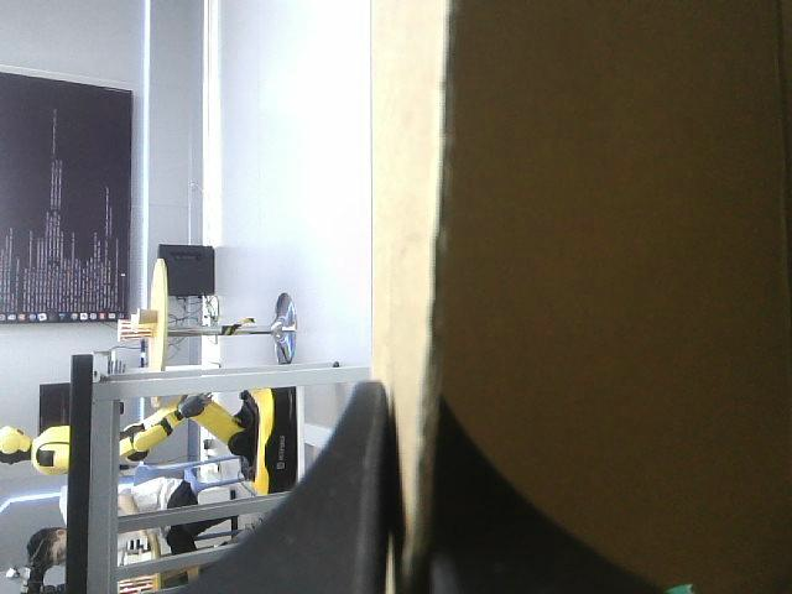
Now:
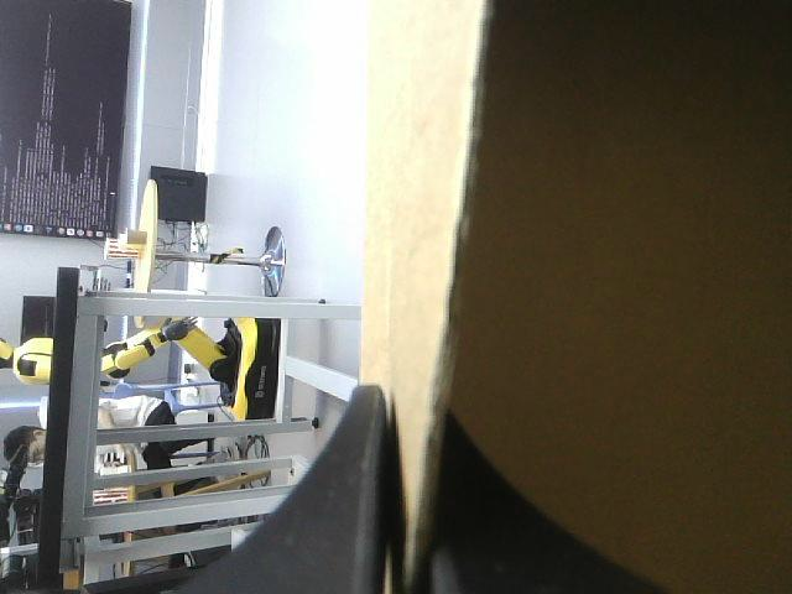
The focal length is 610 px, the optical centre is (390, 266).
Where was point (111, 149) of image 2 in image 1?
[120, 231]
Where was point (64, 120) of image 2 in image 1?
[73, 208]
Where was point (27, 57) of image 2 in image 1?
[34, 151]
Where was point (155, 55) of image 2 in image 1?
[157, 138]
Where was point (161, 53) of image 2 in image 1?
[163, 136]
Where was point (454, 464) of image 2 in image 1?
on the gripper
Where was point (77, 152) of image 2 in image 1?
[86, 238]
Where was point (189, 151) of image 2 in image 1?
[196, 226]
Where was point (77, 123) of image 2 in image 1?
[85, 209]
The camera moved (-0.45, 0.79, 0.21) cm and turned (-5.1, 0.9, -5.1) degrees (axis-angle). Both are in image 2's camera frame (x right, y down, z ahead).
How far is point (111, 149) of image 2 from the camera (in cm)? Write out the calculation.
Match in image 1: (120, 231)
Lens distortion: small
With the camera's turn undone = (120, 231) rotated by (5.1, -0.9, 5.1) degrees = (112, 151)
Shift in y = 151 − 149 = 2 px, too small to triangulate
Depth ≈ 371.4 cm
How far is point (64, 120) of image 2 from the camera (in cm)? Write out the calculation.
Match in image 1: (73, 208)
Lens distortion: small
With the camera's turn undone = (73, 208) rotated by (5.1, -0.9, 5.1) degrees = (65, 123)
Shift in y = 123 − 120 = 3 px, too small to triangulate
Depth ≈ 360.4 cm
